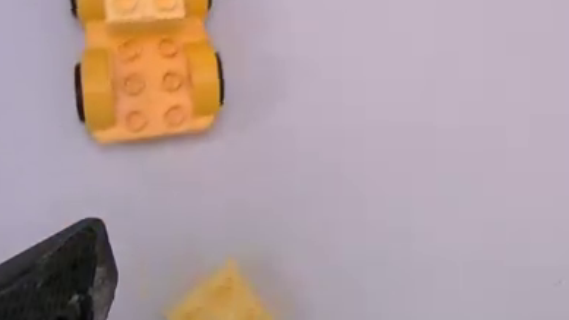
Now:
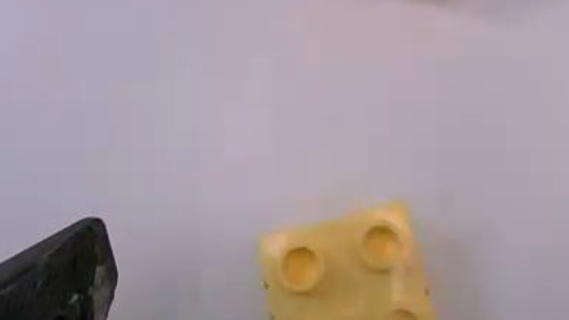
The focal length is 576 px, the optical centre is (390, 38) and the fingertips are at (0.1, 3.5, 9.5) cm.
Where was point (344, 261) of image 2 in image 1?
[211, 307]
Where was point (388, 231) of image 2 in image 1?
[226, 286]
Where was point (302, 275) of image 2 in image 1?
out of view
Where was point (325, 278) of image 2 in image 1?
[205, 318]
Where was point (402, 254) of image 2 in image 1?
[238, 292]
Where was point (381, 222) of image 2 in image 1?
[222, 281]
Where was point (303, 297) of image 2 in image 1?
out of view
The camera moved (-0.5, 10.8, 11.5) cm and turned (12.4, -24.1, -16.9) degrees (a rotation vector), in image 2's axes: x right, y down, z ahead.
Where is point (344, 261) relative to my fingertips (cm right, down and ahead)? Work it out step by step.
Same point in image 1: (211, 307)
Lens distortion: small
Without the rotation = (211, 307) rotated by (-12.4, 24.1, 16.9) degrees = (357, 417)
Parallax in y = 417 - 261 = 156 px
Pixels from centre = 417 - 38 = 379 px
Depth = (focal length * move down - pixels from centre * move ahead) / parallax = (576 * 10.8 - 379 * 11.5) / 156 = (6220.8 - 4358.5) / 156 = 1862.3 / 156 = 11.9 cm
Right of the camera = (x - centre x) * depth / focal length = (344 - 390) * 11.9 / 576 = -1.0 cm
Down from the camera = (y - centre y) * depth / focal length = (261 - 38) * 11.9 / 576 = 4.6 cm
Offset = (right, down, depth) - fingertips = (-1.0, 4.6, 11.9) - (0.1, 3.5, 9.5) = (-1.1, 1.1, 2.4) cm
Between the fingers? no
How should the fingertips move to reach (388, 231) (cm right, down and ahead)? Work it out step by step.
Same point in image 1: (226, 286)
Lens distortion: small
Without the rotation = (226, 286) rotated by (-12.4, 24.1, 16.9) degrees = (378, 402)
Parallax in y = 402 - 231 = 171 px
Pixels from centre = 402 - 38 = 364 px
Depth = (focal length * move down - pixels from centre * move ahead) / parallax = (576 * 10.8 - 364 * 11.5) / 171 = (6220.8 - 4186) / 171 = 2034.8 / 171 = 11.9 cm
Right of the camera = (x - centre x) * depth / focal length = (388 - 390) * 11.9 / 576 = 0.0 cm
Down from the camera = (y - centre y) * depth / focal length = (231 - 38) * 11.9 / 576 = 4.0 cm
Offset = (right, down, depth) - fingertips = (0.0, 4.0, 11.9) - (0.1, 3.5, 9.5) = (-0.1, 0.5, 2.4) cm
Between the fingers? no
